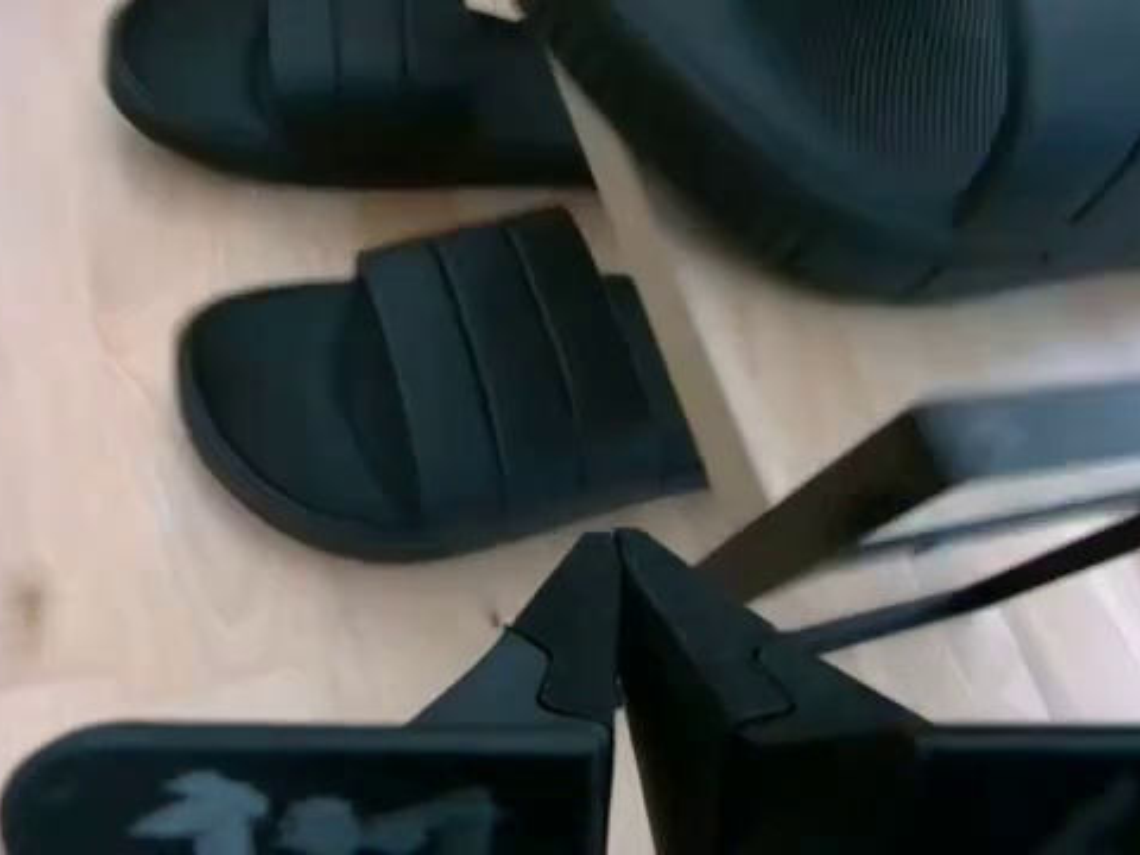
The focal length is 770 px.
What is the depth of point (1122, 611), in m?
0.335
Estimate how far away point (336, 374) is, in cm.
25.1
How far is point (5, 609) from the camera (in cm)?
20.8
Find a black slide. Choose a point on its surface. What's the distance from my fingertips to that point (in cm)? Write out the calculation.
Where the fingertips would meet: pixel (610, 560), depth ≈ 10.9 cm
Black slide: pixel (431, 407), depth ≈ 22.5 cm
Ahead = object depth - fingertip depth = 22.5 - 10.9 = 11.6 cm
Right of the fingertips ≈ -4.1 cm
Down from the fingertips ≈ -2.5 cm
Straight-line distance = √(ahead² + right² + down²) = √(11.6² + (-4.1)² + (-2.5)²) = 12.6 cm
